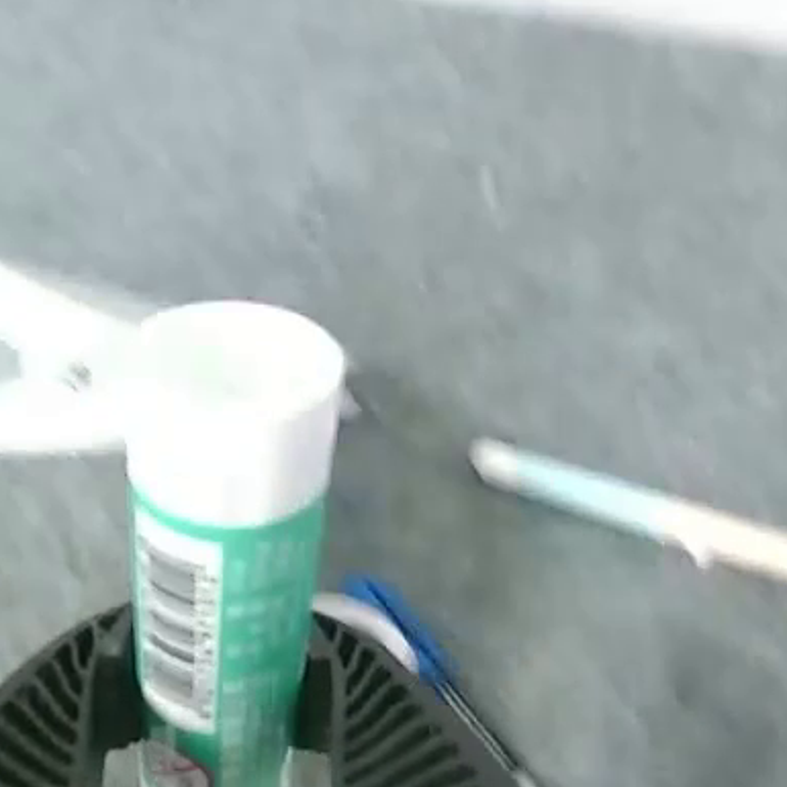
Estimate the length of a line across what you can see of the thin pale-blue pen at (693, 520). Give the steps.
Real size: about 1.6 cm
Edges: (684, 550), (698, 504)
Size in the image = sqrt((698 - 684)^2 + (550 - 504)^2) = 48 px
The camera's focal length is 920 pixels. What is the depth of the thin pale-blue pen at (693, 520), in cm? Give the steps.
Depth = focal length * real size / size in the image = 920 * 1.6 / 48 = 30.7 cm
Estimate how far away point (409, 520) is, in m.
0.320
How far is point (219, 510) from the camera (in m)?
0.095
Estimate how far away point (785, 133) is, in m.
0.370
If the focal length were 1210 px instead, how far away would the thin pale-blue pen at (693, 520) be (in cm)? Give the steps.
Depth = focal length * real size / size in the image = 1210 * 1.6 / 48 = 40.3 cm
